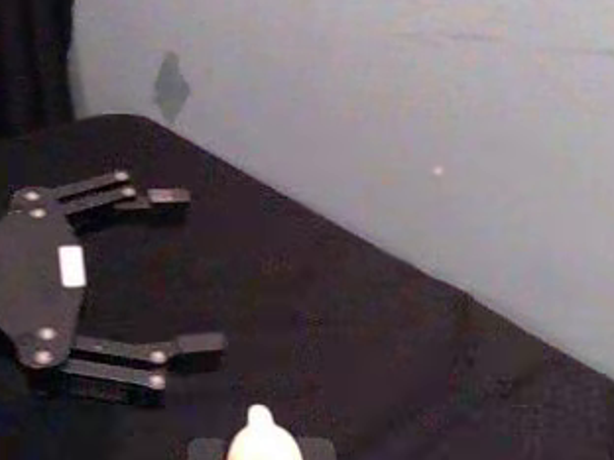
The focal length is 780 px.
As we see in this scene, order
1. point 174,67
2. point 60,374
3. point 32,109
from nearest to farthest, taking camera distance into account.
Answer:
point 60,374 → point 174,67 → point 32,109

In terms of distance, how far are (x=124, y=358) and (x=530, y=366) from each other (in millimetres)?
264

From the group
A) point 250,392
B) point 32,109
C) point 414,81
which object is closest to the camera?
point 250,392

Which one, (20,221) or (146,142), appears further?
(146,142)

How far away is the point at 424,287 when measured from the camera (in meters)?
0.530

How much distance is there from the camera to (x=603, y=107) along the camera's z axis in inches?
16.68

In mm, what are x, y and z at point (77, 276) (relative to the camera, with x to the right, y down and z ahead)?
(-90, 18, 297)

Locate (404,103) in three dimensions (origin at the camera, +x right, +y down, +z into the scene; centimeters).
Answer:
(6.4, -8.6, 53.0)

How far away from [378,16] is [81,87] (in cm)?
51.0

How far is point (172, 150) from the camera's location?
72.8cm

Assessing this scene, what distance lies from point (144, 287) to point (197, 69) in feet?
0.860

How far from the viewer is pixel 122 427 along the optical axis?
0.409 m

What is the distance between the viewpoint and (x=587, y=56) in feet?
1.378

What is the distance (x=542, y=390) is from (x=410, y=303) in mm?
102

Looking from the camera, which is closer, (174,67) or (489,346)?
(489,346)

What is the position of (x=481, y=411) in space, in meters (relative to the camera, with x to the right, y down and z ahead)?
(0.093, 0.098, 0.431)

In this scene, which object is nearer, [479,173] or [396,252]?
[479,173]

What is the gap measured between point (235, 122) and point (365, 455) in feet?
1.213

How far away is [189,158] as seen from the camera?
2.330ft

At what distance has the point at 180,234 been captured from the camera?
59.2cm

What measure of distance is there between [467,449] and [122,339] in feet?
0.699

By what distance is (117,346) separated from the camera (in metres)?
0.287

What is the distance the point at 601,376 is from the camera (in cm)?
45.5
